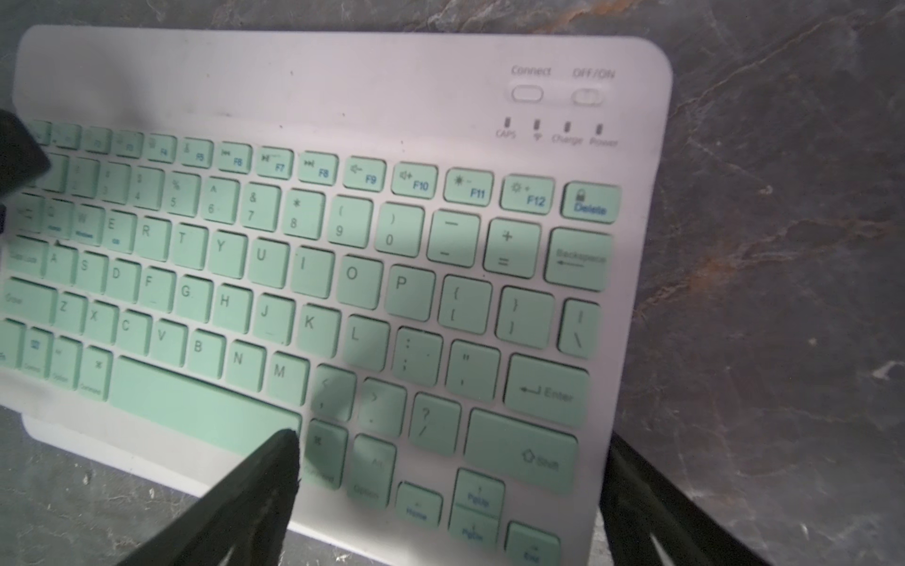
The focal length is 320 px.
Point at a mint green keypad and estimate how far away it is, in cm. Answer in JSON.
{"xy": [400, 220], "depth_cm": 10.1}
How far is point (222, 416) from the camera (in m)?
0.115
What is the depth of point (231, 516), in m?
0.069
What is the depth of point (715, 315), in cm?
10.3
